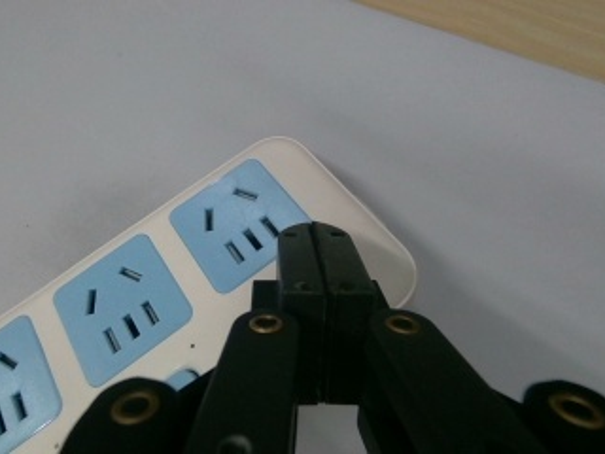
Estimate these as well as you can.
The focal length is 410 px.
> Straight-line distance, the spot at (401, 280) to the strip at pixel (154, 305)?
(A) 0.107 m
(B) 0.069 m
(B)
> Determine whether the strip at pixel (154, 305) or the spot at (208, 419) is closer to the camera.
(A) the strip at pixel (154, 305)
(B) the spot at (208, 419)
(B)
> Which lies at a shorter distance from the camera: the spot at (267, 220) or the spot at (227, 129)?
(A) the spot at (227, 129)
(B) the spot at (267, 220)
(B)
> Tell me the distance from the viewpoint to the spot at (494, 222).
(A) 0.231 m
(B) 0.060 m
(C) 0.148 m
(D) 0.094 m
(C)
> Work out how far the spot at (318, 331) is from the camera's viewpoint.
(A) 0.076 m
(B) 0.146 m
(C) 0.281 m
(A)
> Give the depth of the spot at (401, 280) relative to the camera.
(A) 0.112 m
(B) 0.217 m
(A)
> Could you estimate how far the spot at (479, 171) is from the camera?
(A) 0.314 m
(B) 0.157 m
(B)
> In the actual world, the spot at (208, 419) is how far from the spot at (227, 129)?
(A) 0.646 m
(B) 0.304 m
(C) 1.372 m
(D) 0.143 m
(D)
